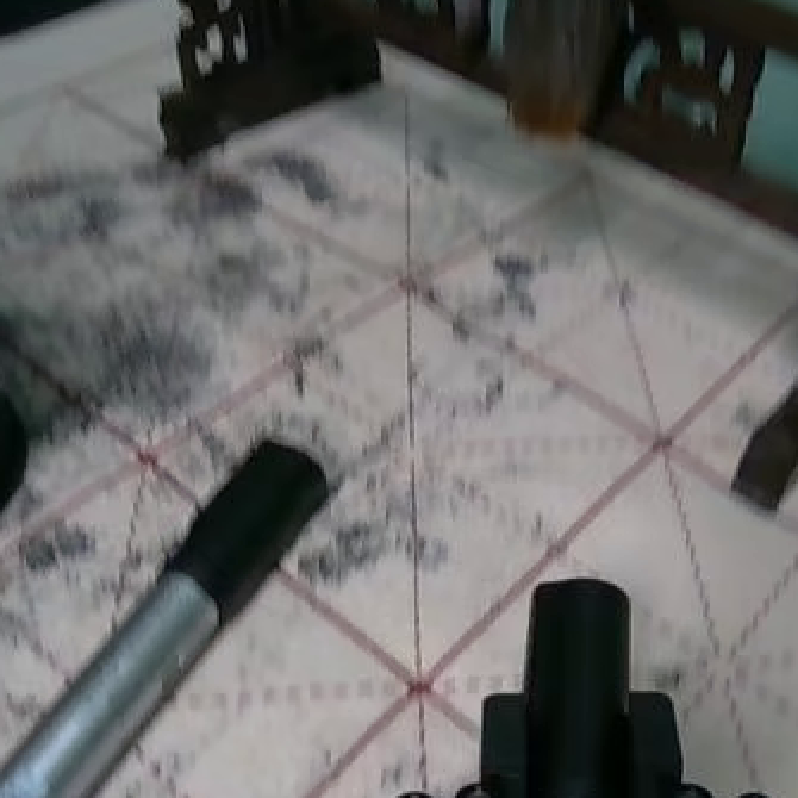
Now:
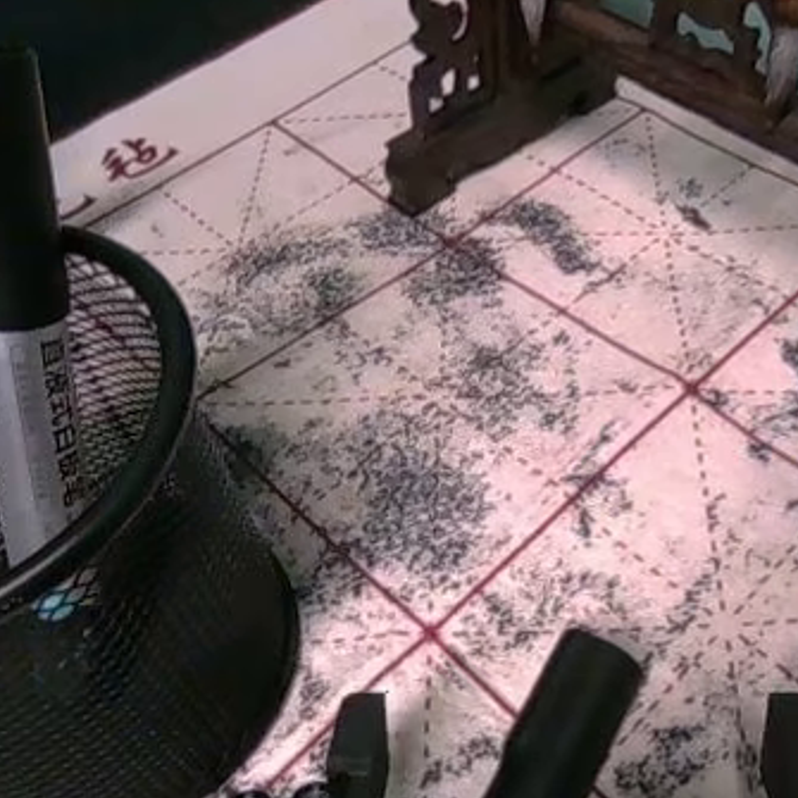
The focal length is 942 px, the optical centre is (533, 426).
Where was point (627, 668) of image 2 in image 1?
[313, 470]
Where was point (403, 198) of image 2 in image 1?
[174, 143]
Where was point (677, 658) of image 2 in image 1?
[367, 475]
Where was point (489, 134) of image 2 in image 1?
[254, 92]
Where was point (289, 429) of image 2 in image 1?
[40, 310]
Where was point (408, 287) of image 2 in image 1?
[170, 210]
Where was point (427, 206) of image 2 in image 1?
[196, 149]
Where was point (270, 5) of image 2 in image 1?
[75, 1]
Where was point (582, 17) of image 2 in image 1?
out of view
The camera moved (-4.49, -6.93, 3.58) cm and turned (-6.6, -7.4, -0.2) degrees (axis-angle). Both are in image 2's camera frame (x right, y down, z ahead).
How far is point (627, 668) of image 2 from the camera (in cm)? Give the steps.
In image 1: (313, 470)
Lens distortion: small
With the camera's turn undone = (313, 470) rotated by (6.6, 7.4, 0.2) degrees = (438, 361)
Disparity in y = 361 - 668 = -307 px
Pixels from centre = 361 - 426 = -65 px
Depth = (focal length · move down - pixels from centre · move ahead) / disparity = (942 · (-6.93) - (-65) · 3.58) / (-307) = (-6528.06 - (-232.7)) / (-307) = -6295.36 / (-307) = 20.5 cm
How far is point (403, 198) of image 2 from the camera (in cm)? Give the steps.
In image 1: (174, 143)
Lens distortion: small
With the camera's turn undone = (174, 143) rotated by (6.6, 7.4, 0.2) degrees = (297, 33)
Disparity in y = 33 - 198 = -165 px
Pixels from centre = 33 - 426 = -393 px
Depth = (focal length · move down - pixels from centre · move ahead) / disparity = (942 · (-6.93) - (-393) · 3.58) / (-165) = (-6528.06 - (-1406.94)) / (-165) = -5121.12 / (-165) = 31.0 cm
